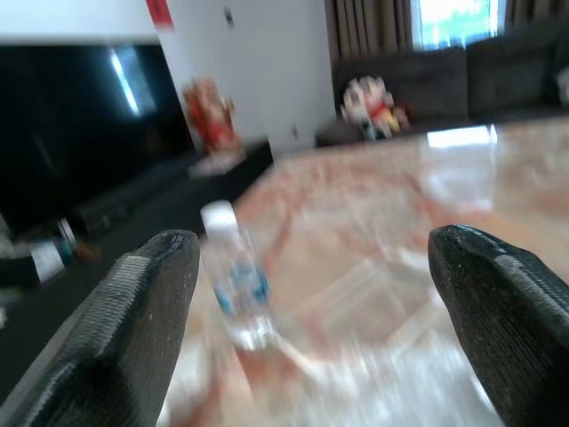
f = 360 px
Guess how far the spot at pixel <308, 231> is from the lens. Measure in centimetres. 56.2 centimeters
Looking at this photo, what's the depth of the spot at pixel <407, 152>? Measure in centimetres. 82.8 centimeters
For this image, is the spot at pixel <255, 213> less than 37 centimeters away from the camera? No
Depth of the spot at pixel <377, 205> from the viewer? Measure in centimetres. 59.4 centimeters
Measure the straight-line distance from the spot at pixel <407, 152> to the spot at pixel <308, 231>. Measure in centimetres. 40.2 centimeters
